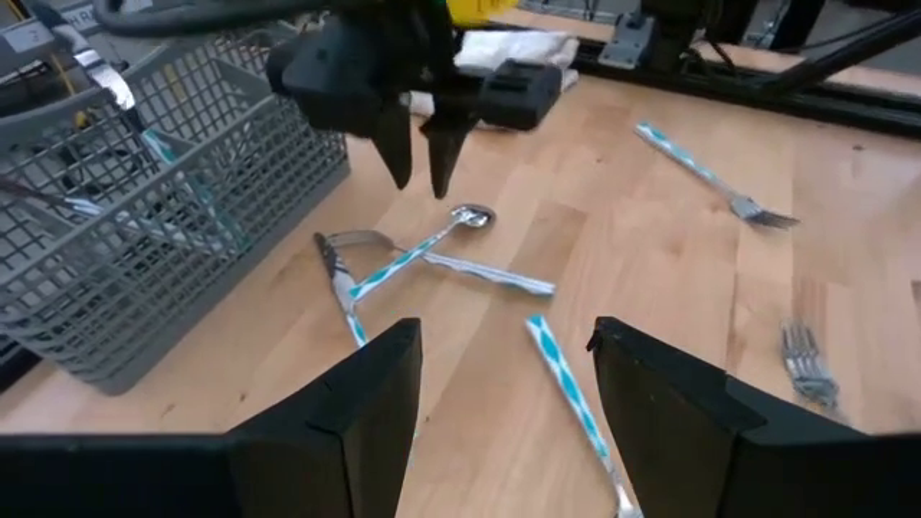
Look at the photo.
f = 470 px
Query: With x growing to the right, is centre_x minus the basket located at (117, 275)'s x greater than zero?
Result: Yes
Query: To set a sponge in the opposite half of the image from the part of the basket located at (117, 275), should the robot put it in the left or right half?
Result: Right
